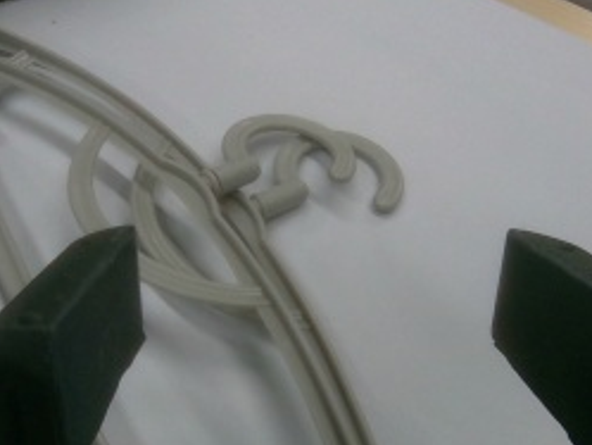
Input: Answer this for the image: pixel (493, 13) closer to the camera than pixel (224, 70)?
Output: no
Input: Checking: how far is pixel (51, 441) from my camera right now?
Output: approximately 66 mm
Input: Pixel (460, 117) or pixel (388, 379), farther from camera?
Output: pixel (460, 117)
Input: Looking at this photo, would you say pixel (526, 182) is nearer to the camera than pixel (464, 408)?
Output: no
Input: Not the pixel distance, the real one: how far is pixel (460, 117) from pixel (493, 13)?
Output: approximately 132 mm
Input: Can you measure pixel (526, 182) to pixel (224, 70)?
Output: approximately 181 mm
